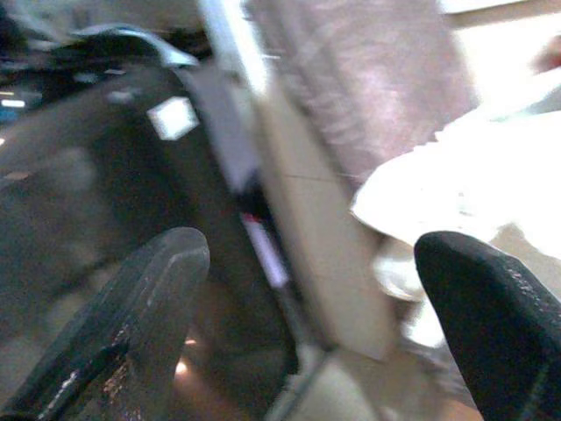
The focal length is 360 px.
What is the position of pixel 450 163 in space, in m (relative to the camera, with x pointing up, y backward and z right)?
(0.050, -0.359, 0.168)

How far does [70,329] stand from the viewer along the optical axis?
2.41 inches

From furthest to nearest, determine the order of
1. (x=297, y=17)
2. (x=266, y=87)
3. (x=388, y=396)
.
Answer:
1. (x=388, y=396)
2. (x=266, y=87)
3. (x=297, y=17)

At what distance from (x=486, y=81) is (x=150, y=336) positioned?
70.3cm

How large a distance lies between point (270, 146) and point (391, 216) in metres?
0.36

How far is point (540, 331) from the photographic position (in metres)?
0.06

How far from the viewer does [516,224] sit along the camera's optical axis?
0.28 metres

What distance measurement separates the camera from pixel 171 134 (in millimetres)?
547

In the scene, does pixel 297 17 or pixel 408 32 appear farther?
pixel 408 32

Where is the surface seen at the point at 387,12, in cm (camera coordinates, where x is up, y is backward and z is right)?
(25.8, -45.2, 13.2)

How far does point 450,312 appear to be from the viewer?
0.281ft

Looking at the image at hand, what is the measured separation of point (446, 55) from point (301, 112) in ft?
1.03

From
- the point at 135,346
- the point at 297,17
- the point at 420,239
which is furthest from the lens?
the point at 297,17

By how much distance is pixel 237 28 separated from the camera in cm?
54.9

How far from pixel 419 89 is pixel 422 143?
0.258 feet

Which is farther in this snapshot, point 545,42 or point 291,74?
point 545,42

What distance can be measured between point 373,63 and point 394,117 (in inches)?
2.67

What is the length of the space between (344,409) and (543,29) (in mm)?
817

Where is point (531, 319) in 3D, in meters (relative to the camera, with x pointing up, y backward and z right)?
(-0.018, -0.061, 0.042)

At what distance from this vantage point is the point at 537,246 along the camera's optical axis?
0.873 ft

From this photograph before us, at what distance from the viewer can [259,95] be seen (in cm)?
60.6

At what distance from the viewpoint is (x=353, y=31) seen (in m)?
0.39

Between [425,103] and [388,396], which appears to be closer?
[425,103]
